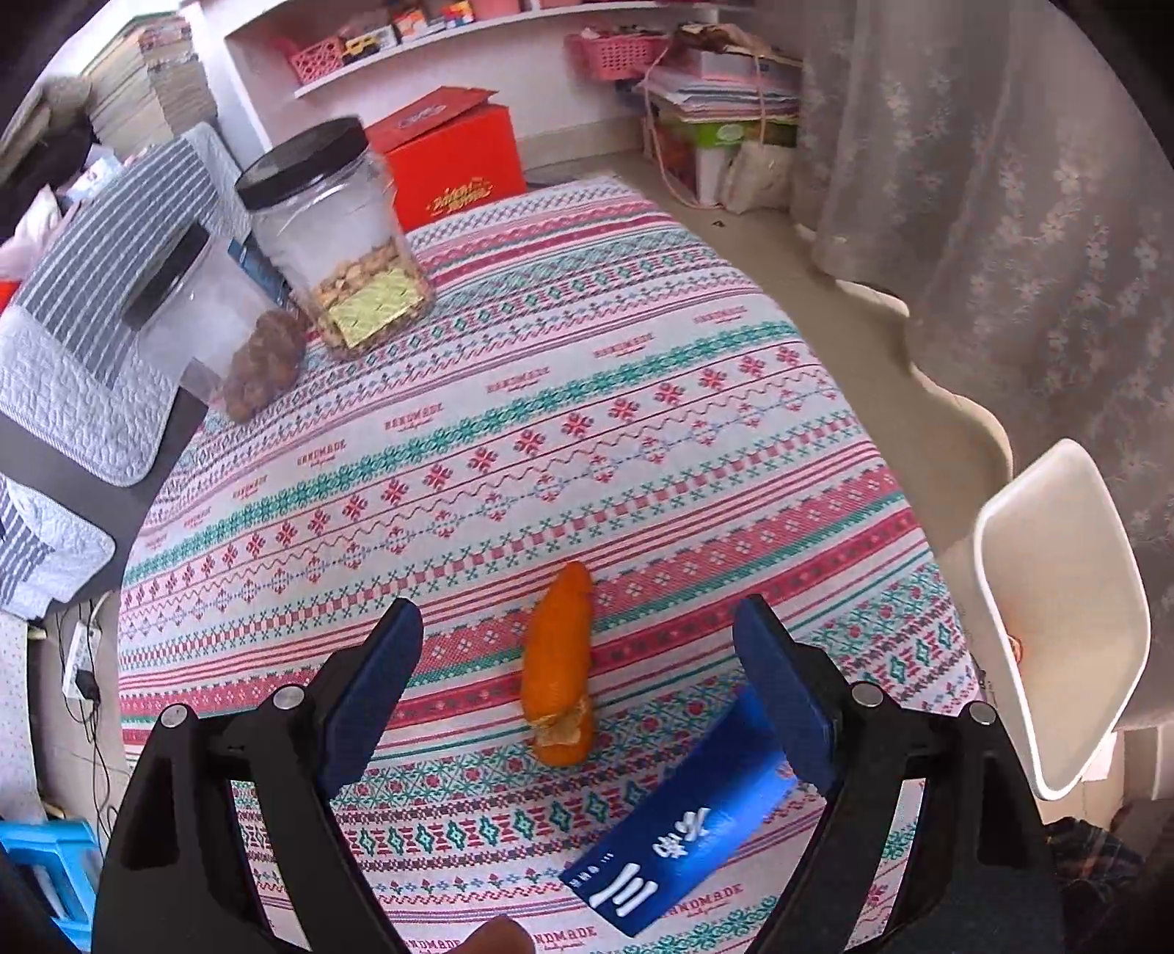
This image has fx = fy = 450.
- Discarding the one that sits higher in the picture, which of the orange peel or the blue pack is kept?
- The blue pack.
- Tearing strips off a print of this image starting at its top, which of the orange peel or the blue pack is torn away first?
- The orange peel.
